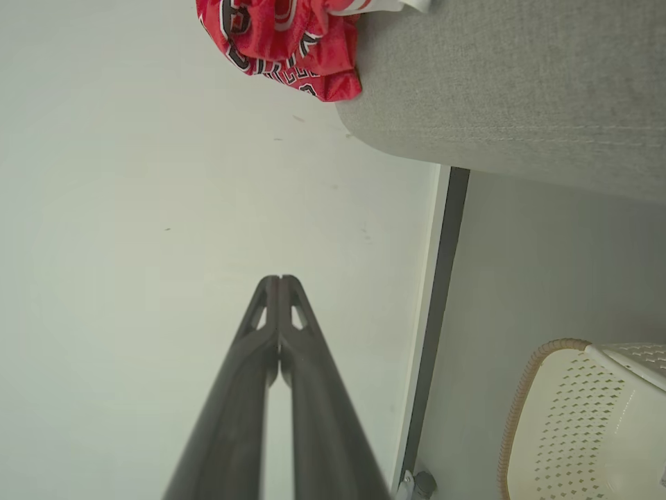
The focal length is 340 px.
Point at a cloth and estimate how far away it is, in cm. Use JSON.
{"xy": [282, 39], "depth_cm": 25.5}
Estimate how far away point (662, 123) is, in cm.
11.2
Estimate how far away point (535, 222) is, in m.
0.545
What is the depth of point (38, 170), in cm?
56.1
